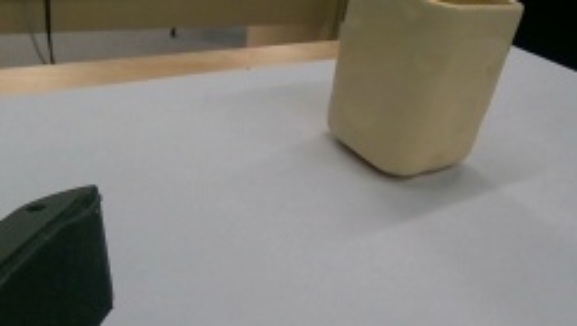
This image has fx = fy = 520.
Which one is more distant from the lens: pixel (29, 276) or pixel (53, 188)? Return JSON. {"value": "pixel (53, 188)"}
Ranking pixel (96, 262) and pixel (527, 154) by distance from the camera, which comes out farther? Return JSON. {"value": "pixel (527, 154)"}
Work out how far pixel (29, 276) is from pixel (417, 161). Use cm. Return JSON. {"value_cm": 27.7}
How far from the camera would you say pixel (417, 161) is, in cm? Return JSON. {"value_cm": 32.2}
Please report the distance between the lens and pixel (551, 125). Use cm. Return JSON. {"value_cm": 45.4}
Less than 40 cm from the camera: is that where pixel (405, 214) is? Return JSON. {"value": true}
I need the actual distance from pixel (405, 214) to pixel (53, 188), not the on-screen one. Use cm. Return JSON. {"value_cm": 19.5}
